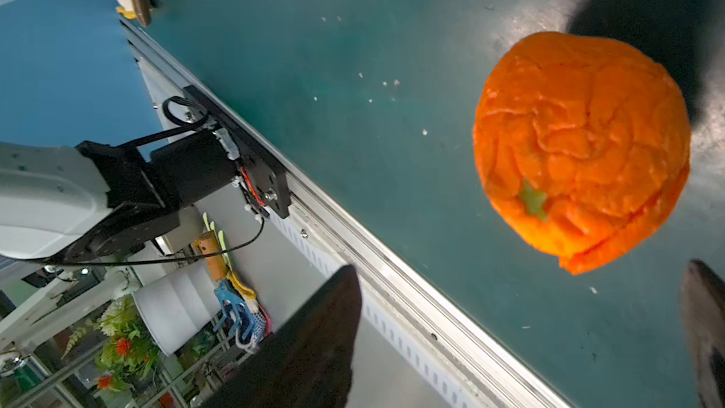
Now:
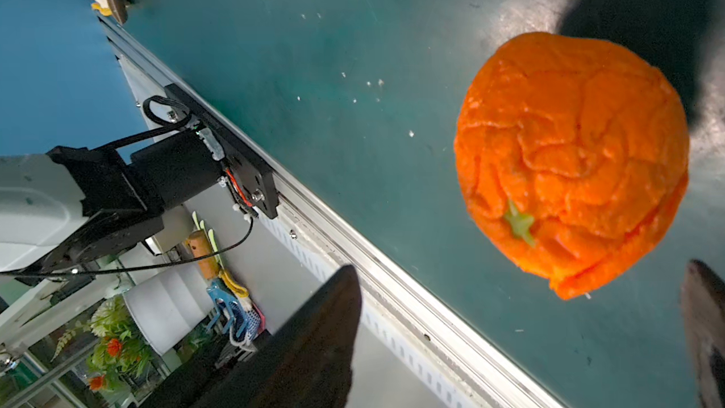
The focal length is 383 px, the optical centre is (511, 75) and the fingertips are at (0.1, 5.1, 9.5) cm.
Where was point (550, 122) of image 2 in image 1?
[562, 109]
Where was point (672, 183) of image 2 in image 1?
[674, 170]
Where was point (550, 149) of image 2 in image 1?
[562, 133]
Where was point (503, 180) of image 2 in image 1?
[519, 160]
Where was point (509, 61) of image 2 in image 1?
[524, 55]
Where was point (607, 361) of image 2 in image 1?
[612, 357]
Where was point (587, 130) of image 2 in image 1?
[596, 116]
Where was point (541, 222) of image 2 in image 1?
[553, 199]
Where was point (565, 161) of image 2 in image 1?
[575, 144]
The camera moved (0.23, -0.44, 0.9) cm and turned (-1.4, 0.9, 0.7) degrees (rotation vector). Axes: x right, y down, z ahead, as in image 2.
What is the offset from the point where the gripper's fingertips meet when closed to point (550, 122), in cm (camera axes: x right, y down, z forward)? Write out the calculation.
Same point in image 1: (562, 109)
Lens distortion: small
With the camera's turn undone = (562, 109) rotated by (1.4, -0.9, -0.7) degrees = (556, 99)
Disparity in y = 99 - 122 = -23 px
Pixels from centre = 99 - 75 = 24 px
Depth = (focal length * move down - pixels from centre * move ahead) / disparity = (383 * (-0.44) - 24 * 0.9) / (-23) = (-168.52 - 21.6) / (-23) = -190.12 / (-23) = 8.3 cm
Right of the camera = (x - centre x) * depth / focal length = (550 - 511) * 8.3 / 383 = 0.8 cm
Down from the camera = (y - centre y) * depth / focal length = (122 - 75) * 8.3 / 383 = 1.0 cm
Offset = (right, down, depth) - fingertips = (0.8, 1.0, 8.3) - (0.1, 5.1, 9.5) = (0.7, -4.1, -1.2) cm
Between the fingers? no
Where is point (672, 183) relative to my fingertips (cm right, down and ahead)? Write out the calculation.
Same point in image 1: (674, 170)
Lens distortion: small
With the camera's turn undone = (674, 170) rotated by (1.4, -0.9, -0.7) degrees = (667, 158)
Disparity in y = 158 - 183 = -25 px
Pixels from centre = 158 - 75 = 83 px
Depth = (focal length * move down - pixels from centre * move ahead) / disparity = (383 * (-0.44) - 83 * 0.9) / (-25) = (-168.52 - 74.7) / (-25) = -243.22 / (-25) = 9.7 cm
Right of the camera: about 4.1 cm
Down from the camera: about 2.6 cm
Offset = (right, down, depth) - fingertips = (4.1, 2.6, 9.7) - (0.1, 5.1, 9.5) = (4.0, -2.5, 0.2) cm
Between the fingers? no
